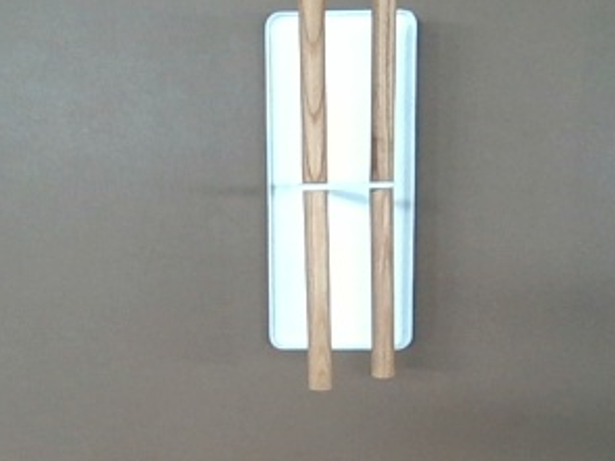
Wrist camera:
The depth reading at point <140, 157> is 597 millimeters.
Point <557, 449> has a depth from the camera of 594 millimeters.
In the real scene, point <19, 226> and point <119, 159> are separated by 91 millimeters, point to point.
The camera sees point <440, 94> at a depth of 587 millimeters.
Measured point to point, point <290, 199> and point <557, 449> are 274 millimeters apart.
